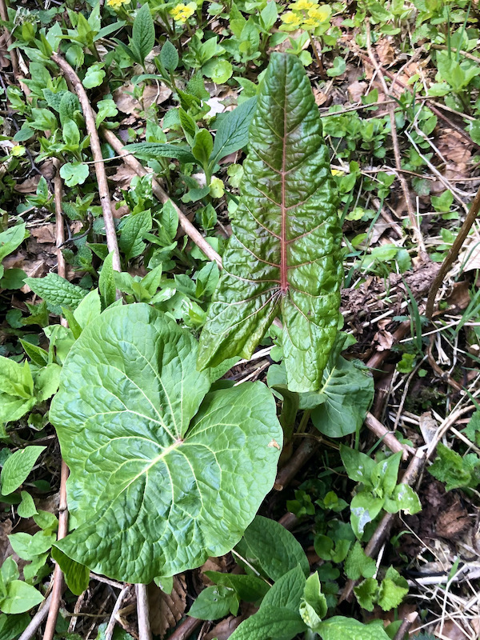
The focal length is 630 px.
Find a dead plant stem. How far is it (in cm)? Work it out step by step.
Pixel: (97, 157)
Endpoints: (58, 54), (121, 269)
Size in the image = sqrt((121 - 58)^2 + (269 - 54)^2) = 224 px
True size ≈ 21.7 cm
Depth = focal length * true size / size in the image = 630 * 21.7 / 224 = 61.0 cm
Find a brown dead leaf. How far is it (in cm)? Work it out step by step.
Pixel: (453, 521)
Endpoints: (442, 537), (463, 506)
Size in the image = sqrt((463 - 442)^2 + (537 - 506)^2) = 37 px
True size ≈ 2.5 cm
Depth = focal length * true size / size in the image = 630 * 2.5 / 37 = 42.6 cm
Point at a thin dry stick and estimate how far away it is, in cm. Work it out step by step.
Pixel: (396, 148)
Endpoints: (367, 20), (423, 258)
Size in the image = sqrt((423 - 367)^2 + (258 - 20)^2) = 244 px
True size ≈ 20.7 cm
Depth = focal length * true size / size in the image = 630 * 20.7 / 244 = 53.4 cm
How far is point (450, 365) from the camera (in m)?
0.468
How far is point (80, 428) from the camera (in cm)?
39.7
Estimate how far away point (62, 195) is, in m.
0.613
